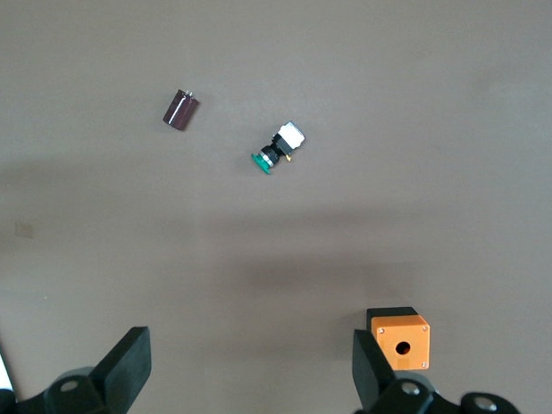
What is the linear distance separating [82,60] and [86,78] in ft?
0.08

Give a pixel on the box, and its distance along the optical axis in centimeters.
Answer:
(400, 340), 49.7 centimeters

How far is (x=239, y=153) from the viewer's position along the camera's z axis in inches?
20.60

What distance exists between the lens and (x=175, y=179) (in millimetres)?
531

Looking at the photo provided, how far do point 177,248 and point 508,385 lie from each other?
1.964 ft

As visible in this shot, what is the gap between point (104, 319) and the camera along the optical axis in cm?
56.7

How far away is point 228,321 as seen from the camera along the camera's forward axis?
0.56 m

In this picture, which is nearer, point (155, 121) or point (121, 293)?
point (155, 121)

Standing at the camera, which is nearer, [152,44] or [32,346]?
[152,44]

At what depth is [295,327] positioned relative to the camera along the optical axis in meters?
0.56

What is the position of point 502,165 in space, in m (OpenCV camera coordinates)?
(0.344, -0.063, 0.521)

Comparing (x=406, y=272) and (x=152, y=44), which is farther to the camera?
(x=406, y=272)

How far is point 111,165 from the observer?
529 mm

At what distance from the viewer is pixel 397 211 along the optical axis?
533mm

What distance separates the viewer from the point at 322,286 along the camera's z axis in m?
0.55

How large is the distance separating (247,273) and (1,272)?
402mm

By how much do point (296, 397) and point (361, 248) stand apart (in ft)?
0.93

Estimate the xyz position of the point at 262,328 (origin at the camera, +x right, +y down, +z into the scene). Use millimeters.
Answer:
(-23, 201, 565)
